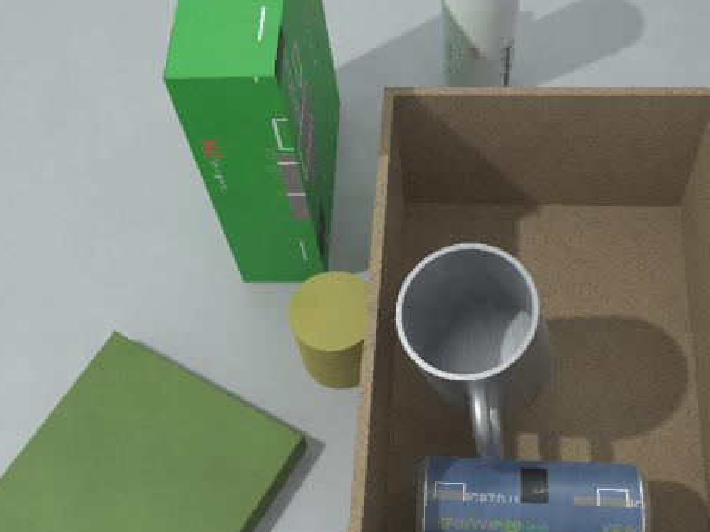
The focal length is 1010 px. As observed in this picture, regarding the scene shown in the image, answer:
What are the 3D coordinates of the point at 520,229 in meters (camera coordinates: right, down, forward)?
(0.113, -0.025, 0.686)

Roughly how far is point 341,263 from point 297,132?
0.476 ft

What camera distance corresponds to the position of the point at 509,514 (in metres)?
0.524

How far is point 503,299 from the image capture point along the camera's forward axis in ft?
1.970

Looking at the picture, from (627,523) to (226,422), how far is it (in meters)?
0.243

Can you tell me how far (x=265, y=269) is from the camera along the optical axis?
672 millimetres

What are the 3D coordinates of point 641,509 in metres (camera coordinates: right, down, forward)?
(0.148, 0.126, 0.518)

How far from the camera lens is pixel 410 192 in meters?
0.694

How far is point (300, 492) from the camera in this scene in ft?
2.008

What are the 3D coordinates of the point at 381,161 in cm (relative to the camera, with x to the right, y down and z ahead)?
(1.5, -6.0, 58.2)

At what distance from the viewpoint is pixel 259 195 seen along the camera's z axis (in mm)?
595

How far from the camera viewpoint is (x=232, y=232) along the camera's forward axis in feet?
2.078

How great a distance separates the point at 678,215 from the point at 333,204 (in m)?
0.237

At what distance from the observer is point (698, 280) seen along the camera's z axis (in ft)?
2.030

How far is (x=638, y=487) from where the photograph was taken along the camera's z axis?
0.526 metres

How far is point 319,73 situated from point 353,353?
0.603ft
